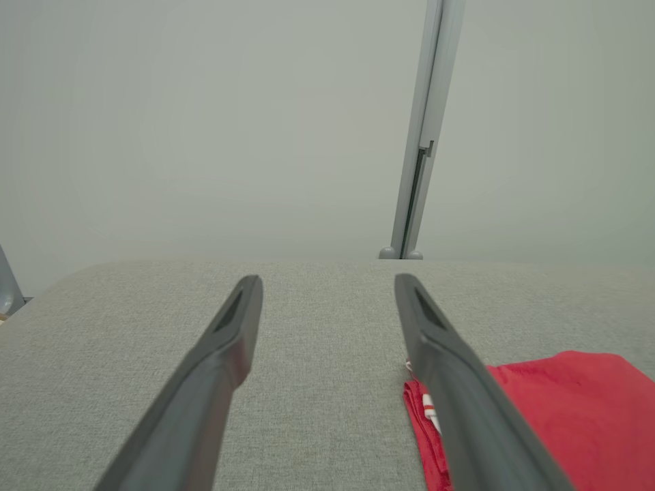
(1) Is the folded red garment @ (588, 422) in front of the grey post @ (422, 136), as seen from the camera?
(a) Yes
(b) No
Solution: a
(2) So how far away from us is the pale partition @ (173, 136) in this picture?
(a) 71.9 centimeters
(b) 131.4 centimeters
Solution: a
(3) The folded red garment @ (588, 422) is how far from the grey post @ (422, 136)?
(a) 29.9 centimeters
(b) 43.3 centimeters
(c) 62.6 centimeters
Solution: c
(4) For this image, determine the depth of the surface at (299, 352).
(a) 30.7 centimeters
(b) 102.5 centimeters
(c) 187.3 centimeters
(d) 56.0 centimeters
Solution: a
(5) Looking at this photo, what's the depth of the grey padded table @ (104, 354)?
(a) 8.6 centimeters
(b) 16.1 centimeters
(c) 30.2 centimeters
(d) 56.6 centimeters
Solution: c
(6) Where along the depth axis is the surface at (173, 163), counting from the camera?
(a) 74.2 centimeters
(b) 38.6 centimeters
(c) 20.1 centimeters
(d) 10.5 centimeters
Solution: a
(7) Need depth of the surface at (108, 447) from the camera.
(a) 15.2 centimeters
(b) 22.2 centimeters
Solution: b
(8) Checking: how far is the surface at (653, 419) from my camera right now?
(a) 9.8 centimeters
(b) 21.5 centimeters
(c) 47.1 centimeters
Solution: b
